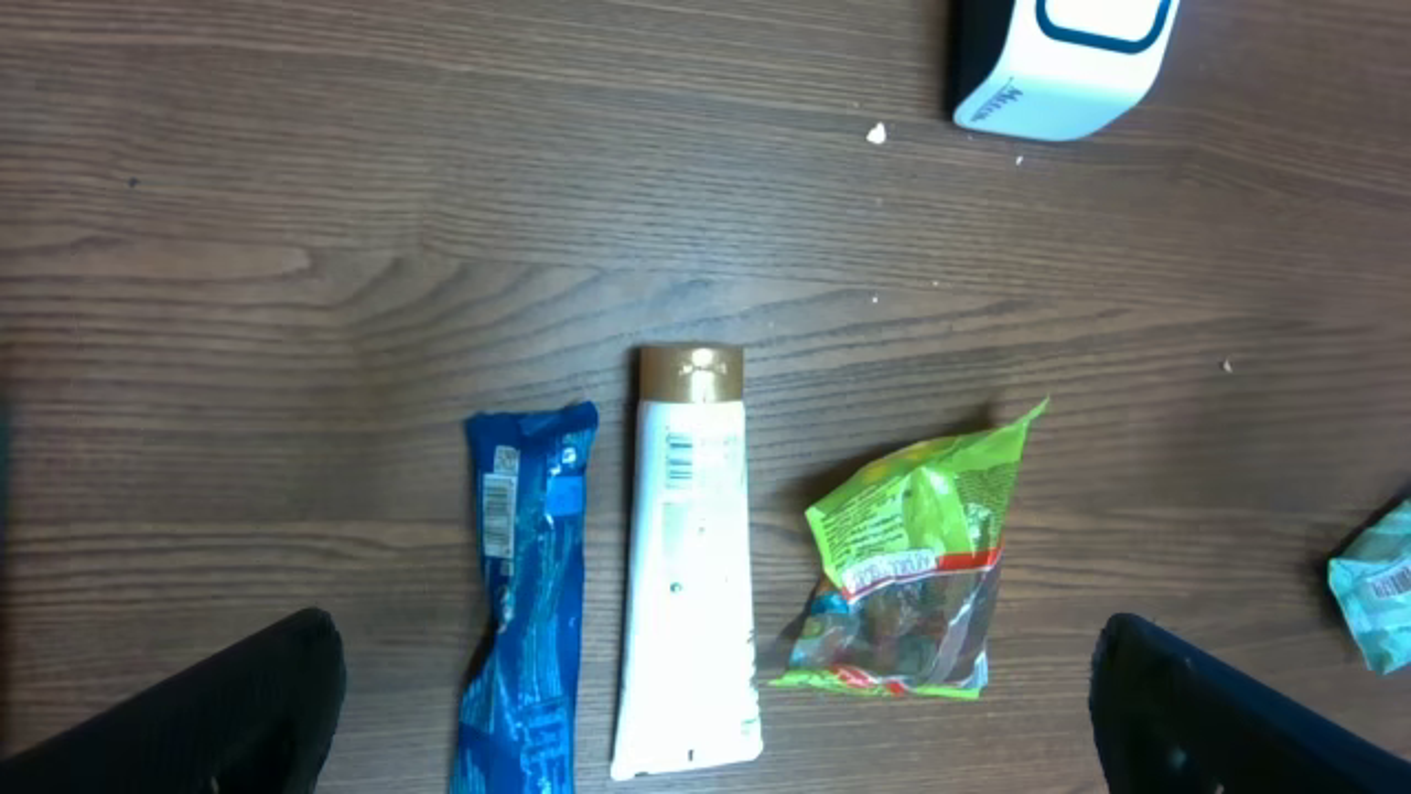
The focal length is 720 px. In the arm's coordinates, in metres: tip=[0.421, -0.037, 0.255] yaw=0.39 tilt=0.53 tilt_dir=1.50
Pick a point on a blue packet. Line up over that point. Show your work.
Blue packet: pixel (525, 444)
Spot straight below the gripper: (576, 480)
Error right in the image ≈ -0.022 m
Error up in the image ≈ 0.015 m
Image right, in the arm's axes = (cos(yaw), sin(yaw)) = (cos(0.39), sin(0.39)) = (0.925, 0.380)
Image up, in the arm's axes = (-sin(yaw), cos(yaw)) = (-0.380, 0.925)
Move = error right * image right + error up * image up = -0.022 * (0.925, 0.380) + 0.015 * (-0.380, 0.925) = (-0.026, 0.006) m
Target = tip + move = (0.421, -0.037) + (-0.026, 0.006) = (0.395, -0.031) m
Length of the move = sqrt((-0.026)^2 + 0.006^2) = 0.027 m
Already lined up (within 0.02 m)? 0.027 >= 0.02, so no
